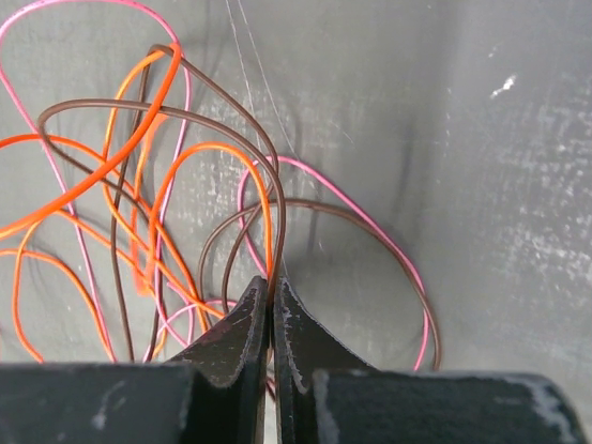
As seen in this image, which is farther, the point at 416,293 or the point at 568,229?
the point at 416,293

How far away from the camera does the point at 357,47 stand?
120mm

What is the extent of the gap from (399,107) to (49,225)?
0.531 feet

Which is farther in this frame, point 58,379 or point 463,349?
point 463,349

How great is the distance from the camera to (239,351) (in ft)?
0.269

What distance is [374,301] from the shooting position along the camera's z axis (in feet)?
0.471

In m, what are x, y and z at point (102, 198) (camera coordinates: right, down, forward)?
(-0.081, -0.010, 0.172)

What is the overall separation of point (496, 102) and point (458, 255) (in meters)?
0.045

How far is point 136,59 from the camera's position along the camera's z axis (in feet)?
0.477

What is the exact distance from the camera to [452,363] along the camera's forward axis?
14.1 cm

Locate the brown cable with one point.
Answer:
(261, 161)

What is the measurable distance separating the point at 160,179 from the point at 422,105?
0.319 feet

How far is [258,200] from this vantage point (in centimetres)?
14.7

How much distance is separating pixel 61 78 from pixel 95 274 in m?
0.085

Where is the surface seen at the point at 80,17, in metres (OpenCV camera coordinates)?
(-0.077, -0.073, 0.148)

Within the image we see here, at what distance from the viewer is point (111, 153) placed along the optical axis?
16.2cm

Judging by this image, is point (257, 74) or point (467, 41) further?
point (257, 74)

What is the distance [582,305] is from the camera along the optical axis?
121 millimetres
